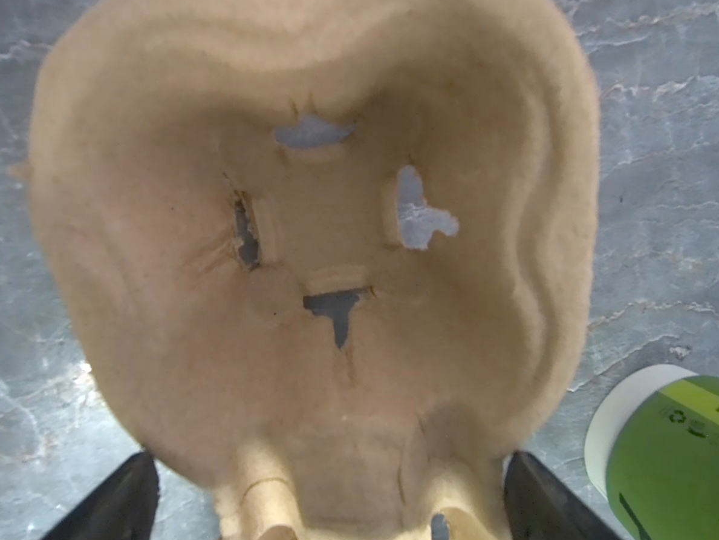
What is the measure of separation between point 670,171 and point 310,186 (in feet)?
0.440

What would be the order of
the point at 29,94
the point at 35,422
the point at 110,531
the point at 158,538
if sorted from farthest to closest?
the point at 158,538 > the point at 35,422 > the point at 29,94 > the point at 110,531

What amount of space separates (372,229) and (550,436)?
0.116m

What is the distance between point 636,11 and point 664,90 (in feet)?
0.091

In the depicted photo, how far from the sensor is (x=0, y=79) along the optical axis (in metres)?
0.095

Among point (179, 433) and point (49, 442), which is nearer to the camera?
point (179, 433)

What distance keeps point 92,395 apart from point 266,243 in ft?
0.229

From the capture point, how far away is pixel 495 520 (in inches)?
3.74

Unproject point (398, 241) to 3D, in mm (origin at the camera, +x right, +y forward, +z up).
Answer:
(11, 127, 9)

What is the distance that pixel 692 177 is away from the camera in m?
0.159

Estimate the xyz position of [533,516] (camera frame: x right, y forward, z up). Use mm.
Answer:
(33, 85, -44)

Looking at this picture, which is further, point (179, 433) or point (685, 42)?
point (685, 42)

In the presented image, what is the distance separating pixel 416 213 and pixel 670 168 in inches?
3.90

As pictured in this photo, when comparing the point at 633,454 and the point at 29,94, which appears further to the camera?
the point at 633,454

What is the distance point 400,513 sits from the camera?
4.02 inches

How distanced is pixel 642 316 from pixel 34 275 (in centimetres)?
21.3

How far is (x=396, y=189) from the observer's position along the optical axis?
12.3cm

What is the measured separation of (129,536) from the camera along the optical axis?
8.2 centimetres

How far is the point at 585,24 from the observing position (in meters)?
0.132

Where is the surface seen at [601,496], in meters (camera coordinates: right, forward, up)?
(0.104, 0.192, -0.091)

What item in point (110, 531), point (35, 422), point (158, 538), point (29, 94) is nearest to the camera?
point (110, 531)

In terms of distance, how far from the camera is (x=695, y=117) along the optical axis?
153 mm

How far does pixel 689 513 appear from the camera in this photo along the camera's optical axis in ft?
0.452
